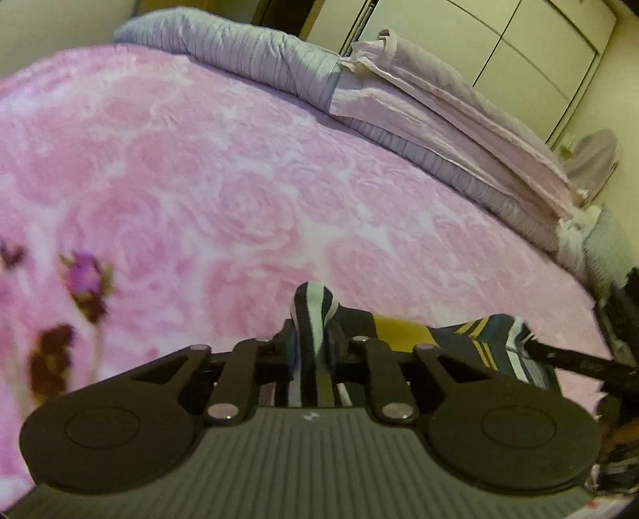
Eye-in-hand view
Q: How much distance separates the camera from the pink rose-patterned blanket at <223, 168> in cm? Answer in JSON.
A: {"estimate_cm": 30.6}
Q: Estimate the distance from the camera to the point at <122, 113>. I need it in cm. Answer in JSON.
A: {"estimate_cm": 29.8}
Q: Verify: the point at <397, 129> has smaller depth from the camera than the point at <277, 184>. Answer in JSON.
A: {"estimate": false}
